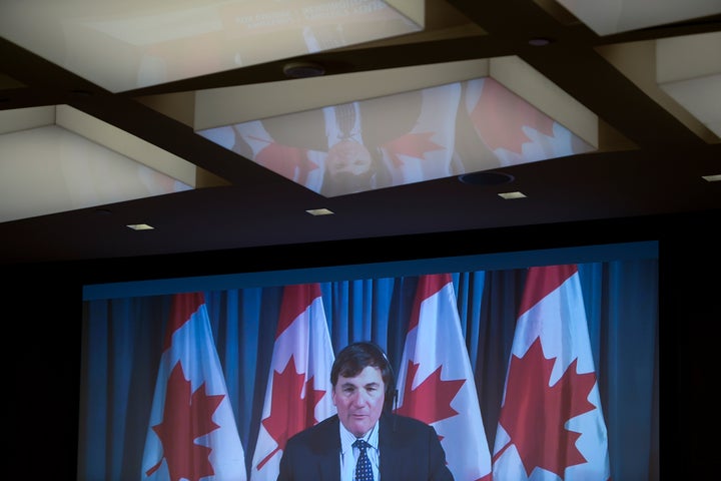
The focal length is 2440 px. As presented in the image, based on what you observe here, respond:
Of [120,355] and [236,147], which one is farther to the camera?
[120,355]

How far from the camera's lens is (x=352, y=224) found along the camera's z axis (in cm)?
2161

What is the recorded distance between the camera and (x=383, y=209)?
66.7ft

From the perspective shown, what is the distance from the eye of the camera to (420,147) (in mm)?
17266

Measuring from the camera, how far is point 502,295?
21484 millimetres

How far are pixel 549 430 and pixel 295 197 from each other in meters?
3.01

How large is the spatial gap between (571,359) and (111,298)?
610 centimetres

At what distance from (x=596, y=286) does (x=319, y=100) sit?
526 centimetres

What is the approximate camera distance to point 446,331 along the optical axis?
21.9m

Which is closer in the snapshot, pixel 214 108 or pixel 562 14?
pixel 562 14

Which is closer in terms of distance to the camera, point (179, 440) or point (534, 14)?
point (534, 14)

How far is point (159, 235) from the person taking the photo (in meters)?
22.7

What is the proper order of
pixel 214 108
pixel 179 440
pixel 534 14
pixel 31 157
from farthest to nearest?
pixel 179 440 → pixel 31 157 → pixel 214 108 → pixel 534 14

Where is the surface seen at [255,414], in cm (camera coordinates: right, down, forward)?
(-99, 165, 2316)

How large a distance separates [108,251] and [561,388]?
5.69 m

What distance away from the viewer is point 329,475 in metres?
22.2

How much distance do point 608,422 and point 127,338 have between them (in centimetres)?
640

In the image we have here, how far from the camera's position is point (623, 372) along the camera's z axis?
2017 cm

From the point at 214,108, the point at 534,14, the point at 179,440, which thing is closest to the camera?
the point at 534,14

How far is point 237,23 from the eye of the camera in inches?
506

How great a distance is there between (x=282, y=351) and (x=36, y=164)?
15.3 ft

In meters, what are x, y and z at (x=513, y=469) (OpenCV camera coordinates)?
(1.31, 1.96, 20.83)

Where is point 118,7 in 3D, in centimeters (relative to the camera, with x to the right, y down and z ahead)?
(-128, -123, 1292)
